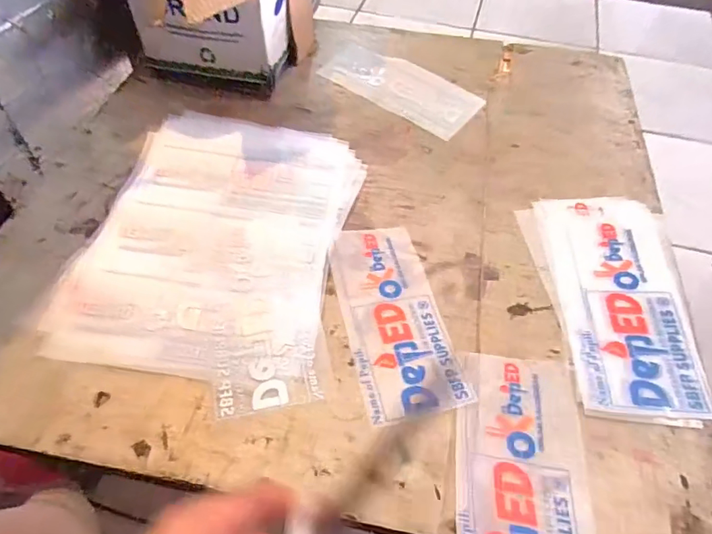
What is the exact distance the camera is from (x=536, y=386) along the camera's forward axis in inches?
17.86

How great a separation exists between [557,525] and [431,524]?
3.93 inches

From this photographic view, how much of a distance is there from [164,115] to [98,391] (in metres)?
0.416

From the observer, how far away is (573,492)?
1.298ft

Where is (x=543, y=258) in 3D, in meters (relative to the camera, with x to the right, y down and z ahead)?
(0.215, -0.009, 0.548)

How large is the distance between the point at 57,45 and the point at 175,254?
36.8 centimetres

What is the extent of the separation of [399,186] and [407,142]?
0.264 feet

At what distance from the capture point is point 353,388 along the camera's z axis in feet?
1.486

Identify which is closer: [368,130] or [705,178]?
[368,130]

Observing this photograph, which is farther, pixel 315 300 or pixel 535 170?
pixel 535 170

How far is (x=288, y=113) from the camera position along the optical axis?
69.8cm

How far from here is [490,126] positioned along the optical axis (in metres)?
0.686

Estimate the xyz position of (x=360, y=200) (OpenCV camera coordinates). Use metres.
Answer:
(0.006, -0.085, 0.607)

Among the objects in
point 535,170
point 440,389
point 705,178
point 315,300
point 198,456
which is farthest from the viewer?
point 705,178

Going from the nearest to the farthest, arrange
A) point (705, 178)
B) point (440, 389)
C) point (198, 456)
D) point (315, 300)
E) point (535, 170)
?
1. point (198, 456)
2. point (440, 389)
3. point (315, 300)
4. point (535, 170)
5. point (705, 178)

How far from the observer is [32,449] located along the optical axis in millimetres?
406

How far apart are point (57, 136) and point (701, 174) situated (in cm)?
146.4

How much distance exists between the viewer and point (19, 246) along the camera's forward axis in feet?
1.733

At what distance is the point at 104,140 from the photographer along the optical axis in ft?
2.083

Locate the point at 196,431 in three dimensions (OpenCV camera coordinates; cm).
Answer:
(-14.1, 14.5, 42.1)

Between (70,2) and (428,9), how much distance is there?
1.287 m

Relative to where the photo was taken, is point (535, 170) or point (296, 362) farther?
point (535, 170)

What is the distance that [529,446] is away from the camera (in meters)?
0.418
